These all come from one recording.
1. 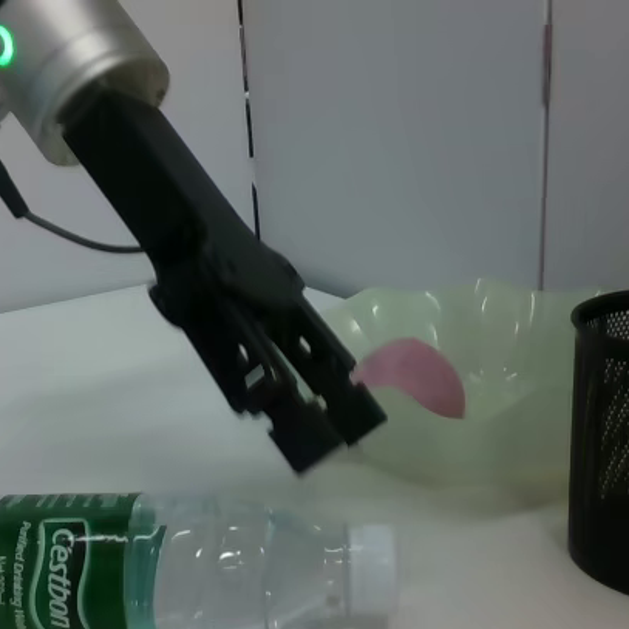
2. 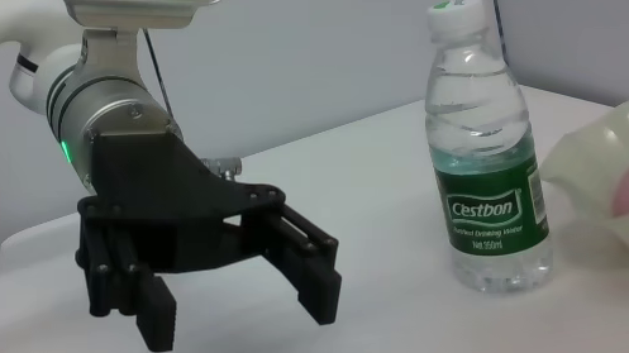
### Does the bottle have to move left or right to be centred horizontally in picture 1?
right

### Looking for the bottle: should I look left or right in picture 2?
right

